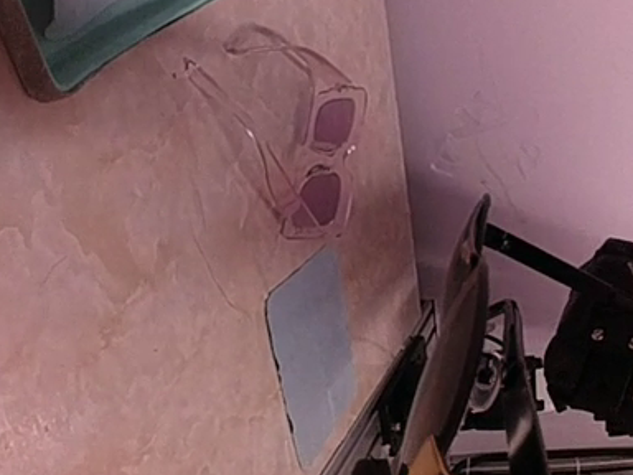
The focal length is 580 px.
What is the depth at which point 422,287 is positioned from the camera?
0.858 metres

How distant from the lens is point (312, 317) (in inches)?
17.40

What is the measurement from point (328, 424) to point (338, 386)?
37mm

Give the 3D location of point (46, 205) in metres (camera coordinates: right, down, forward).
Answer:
(-0.105, -0.011, 0.210)

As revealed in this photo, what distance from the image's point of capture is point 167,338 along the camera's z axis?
10.84 inches

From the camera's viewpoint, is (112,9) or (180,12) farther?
(180,12)

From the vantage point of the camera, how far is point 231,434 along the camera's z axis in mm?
319

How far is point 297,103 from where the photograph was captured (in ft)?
1.450

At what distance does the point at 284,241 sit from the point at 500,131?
48.4cm

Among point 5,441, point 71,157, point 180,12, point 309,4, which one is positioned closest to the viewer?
point 5,441

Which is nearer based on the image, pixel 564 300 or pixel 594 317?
pixel 594 317

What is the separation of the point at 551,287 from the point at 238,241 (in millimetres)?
587

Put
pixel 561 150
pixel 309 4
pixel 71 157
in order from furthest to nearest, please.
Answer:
pixel 561 150, pixel 309 4, pixel 71 157

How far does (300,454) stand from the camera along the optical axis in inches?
15.73

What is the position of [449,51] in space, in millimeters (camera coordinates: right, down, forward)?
(185, -262, 779)

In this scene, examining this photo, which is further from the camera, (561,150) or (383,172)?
(561,150)

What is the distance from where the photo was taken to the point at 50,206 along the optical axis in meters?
0.212

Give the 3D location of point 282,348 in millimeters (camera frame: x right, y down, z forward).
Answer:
(-23, 75, 390)

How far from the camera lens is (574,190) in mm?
750

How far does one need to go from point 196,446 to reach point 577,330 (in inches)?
8.30

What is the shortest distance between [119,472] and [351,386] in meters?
0.304

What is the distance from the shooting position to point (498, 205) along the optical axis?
2.607 feet

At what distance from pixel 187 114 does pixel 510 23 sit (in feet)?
1.959
